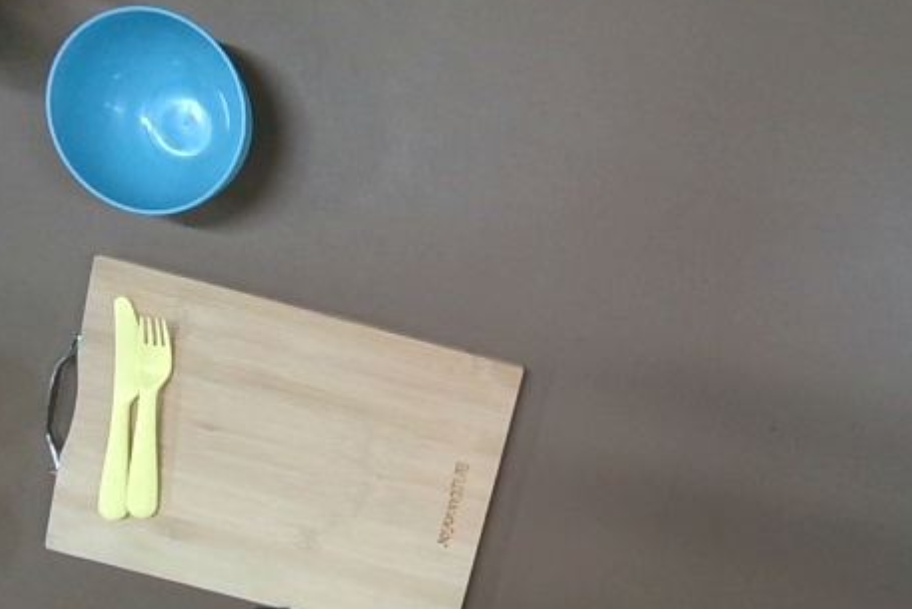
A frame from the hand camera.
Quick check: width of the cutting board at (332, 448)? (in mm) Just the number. 322
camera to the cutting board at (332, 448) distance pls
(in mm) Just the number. 593
